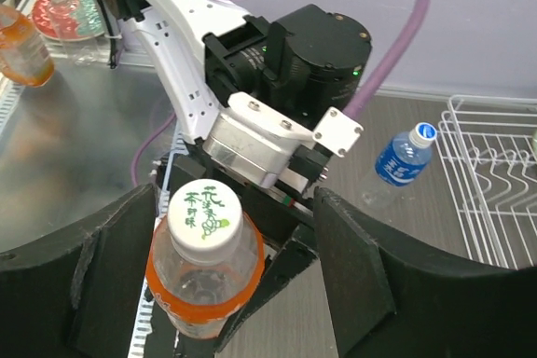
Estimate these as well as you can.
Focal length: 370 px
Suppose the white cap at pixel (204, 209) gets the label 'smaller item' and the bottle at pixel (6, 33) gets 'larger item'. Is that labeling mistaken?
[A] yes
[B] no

[B]

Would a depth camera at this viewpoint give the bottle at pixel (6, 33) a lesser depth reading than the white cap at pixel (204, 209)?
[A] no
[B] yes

[A]

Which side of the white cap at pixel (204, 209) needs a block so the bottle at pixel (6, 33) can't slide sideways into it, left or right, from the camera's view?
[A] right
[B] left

[B]

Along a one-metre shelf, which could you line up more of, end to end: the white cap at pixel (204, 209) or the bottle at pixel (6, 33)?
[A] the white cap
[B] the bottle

[A]

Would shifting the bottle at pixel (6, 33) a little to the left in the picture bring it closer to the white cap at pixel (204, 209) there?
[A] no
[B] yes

[A]

